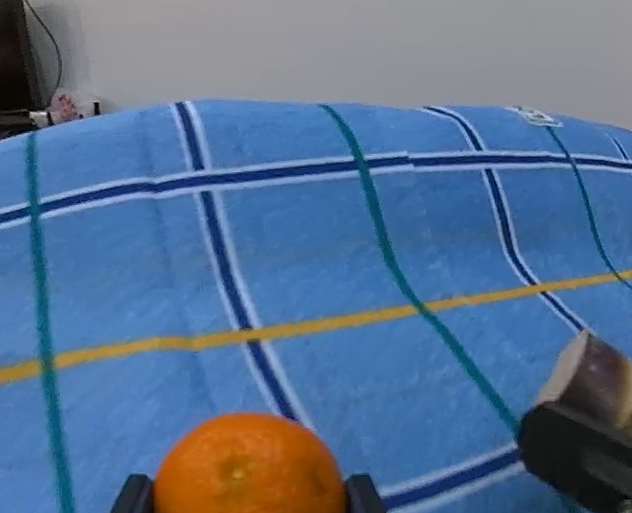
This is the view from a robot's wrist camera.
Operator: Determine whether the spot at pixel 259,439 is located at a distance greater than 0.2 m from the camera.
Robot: No.
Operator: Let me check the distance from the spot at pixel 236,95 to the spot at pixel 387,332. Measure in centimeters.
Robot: 122.4 cm or so.
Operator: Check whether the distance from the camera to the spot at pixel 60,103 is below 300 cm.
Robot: Yes.
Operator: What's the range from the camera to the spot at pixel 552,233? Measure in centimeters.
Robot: 26.0 cm.
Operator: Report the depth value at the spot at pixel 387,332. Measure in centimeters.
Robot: About 19.3 cm.
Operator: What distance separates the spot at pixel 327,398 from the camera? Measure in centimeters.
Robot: That's 16.0 cm.
